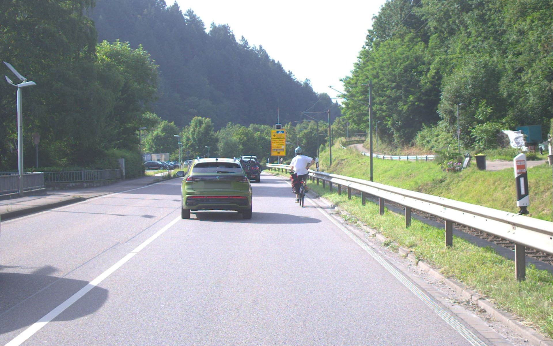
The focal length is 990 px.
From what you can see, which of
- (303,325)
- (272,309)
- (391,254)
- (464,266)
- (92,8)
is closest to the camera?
(303,325)

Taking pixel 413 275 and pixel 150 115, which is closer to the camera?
pixel 413 275

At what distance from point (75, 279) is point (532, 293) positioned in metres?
5.61

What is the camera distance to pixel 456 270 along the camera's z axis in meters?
12.2

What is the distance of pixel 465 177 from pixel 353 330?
46366 mm

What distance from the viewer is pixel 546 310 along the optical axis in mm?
8597

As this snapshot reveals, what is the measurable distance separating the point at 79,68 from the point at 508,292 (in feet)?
143

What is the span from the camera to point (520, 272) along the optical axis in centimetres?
1181

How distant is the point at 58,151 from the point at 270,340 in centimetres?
4596

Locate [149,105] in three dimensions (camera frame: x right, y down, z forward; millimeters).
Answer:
(-9039, -4582, 71475)

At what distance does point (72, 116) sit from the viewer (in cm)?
5010

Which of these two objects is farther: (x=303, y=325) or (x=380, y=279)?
(x=380, y=279)

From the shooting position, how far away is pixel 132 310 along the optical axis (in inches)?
386

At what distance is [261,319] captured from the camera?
30.2 ft

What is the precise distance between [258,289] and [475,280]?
8.12ft

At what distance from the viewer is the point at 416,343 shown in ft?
26.8

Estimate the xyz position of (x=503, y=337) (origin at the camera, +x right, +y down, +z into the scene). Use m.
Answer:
(1.97, 1.43, 8.50)

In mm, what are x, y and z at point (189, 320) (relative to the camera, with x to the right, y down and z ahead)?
(-790, 1403, 9219)

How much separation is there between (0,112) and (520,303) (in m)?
43.0

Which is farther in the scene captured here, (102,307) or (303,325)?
(102,307)

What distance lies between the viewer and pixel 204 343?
8081 mm

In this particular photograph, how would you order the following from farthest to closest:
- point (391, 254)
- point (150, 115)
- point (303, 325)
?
point (150, 115) → point (391, 254) → point (303, 325)

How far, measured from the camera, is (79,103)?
163 feet
